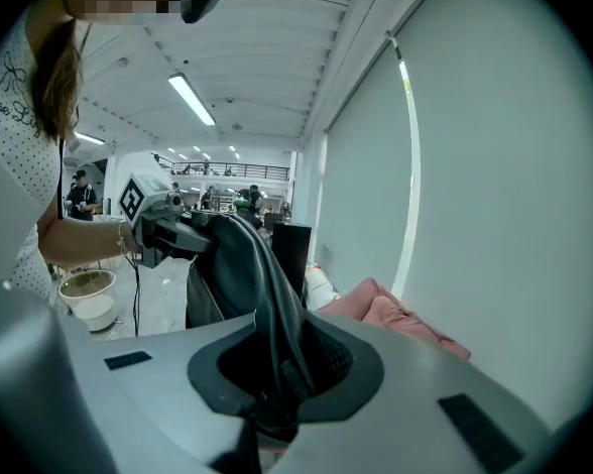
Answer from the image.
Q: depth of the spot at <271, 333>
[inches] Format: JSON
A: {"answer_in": 3.3}
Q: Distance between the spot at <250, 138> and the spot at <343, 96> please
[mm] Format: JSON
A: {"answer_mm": 2446}
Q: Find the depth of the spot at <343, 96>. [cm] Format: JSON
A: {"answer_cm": 134.7}
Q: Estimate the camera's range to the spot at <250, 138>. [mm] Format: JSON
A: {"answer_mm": 3057}
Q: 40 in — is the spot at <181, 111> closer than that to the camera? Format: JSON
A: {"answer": false}
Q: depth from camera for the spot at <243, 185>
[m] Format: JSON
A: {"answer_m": 4.366}
